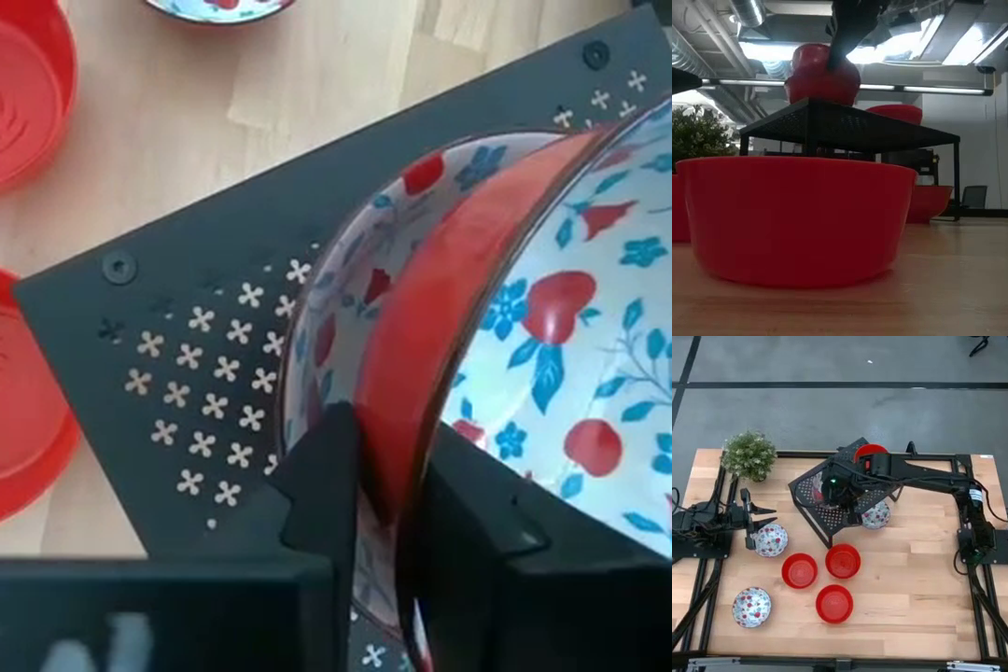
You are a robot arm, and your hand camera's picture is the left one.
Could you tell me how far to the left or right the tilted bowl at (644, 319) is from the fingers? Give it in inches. Right by 2.9 inches.
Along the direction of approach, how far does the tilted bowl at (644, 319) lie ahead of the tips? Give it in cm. 4.9 centimeters.
